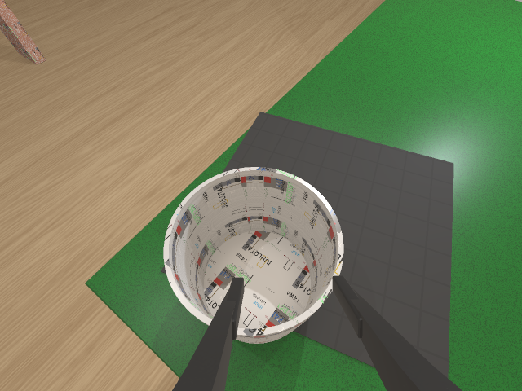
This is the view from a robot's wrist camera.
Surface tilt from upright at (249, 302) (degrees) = 90
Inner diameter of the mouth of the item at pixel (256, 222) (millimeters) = 166
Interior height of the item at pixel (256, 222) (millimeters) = 151
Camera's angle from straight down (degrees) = 33
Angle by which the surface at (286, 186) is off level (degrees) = 89
